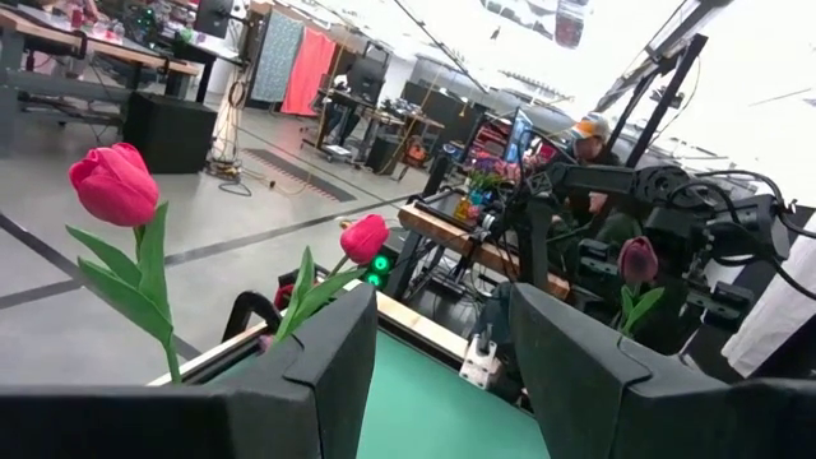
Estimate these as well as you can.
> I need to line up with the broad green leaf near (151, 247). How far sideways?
Left 19.1cm
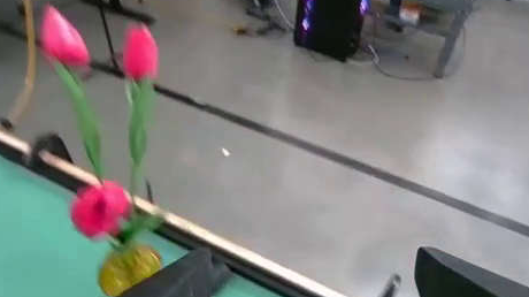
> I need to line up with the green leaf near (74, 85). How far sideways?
Left 20.0cm
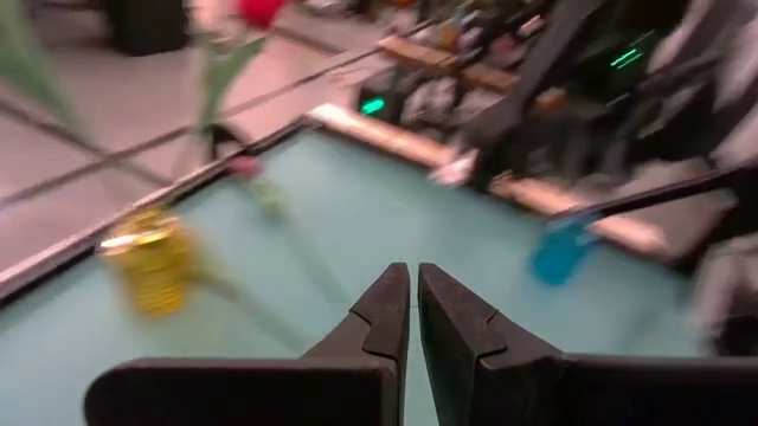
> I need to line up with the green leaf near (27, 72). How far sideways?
Left 25.2cm
